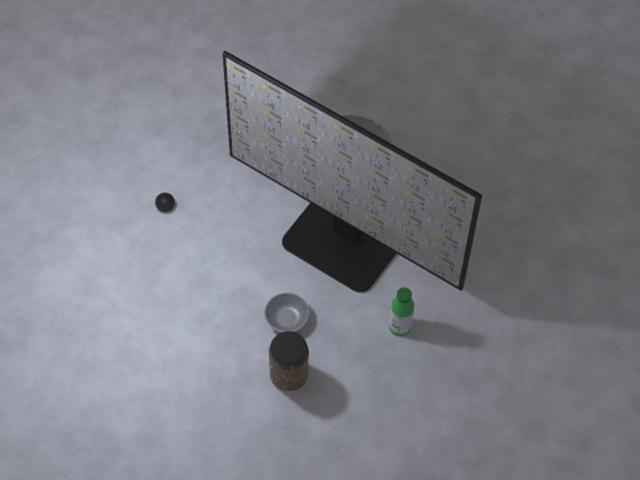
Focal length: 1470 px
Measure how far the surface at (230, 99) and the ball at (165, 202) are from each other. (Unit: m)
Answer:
around 0.31 metres
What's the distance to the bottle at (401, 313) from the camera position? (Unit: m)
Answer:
around 2.92 metres
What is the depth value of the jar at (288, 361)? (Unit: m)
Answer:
around 2.84 metres
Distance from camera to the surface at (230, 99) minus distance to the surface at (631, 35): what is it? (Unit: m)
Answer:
around -0.48 metres
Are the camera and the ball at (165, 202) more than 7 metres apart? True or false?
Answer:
false
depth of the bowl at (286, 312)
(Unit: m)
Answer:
around 3.03 metres
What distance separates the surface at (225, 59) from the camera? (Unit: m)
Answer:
around 2.83 metres
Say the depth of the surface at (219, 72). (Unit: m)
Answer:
around 3.34 metres
